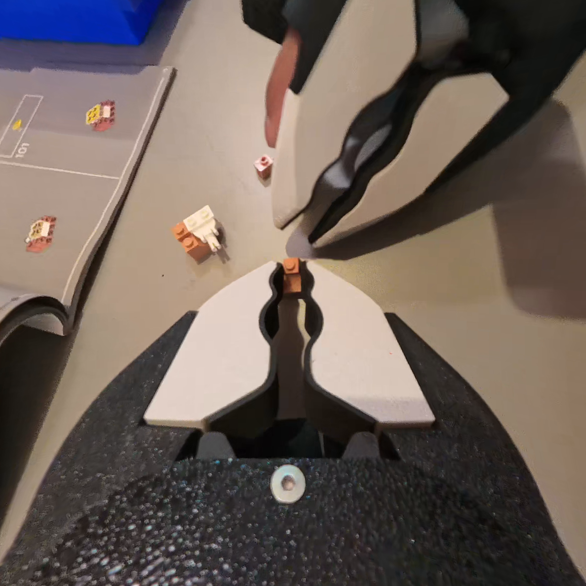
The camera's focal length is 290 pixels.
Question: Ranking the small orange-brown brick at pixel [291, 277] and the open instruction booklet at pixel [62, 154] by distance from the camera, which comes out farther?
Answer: The open instruction booklet.

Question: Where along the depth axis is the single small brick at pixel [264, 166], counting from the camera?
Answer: About 16.7 cm.

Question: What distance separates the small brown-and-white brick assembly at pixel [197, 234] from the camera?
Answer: About 15.5 cm.

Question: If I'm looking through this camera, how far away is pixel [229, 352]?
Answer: About 7.9 cm.

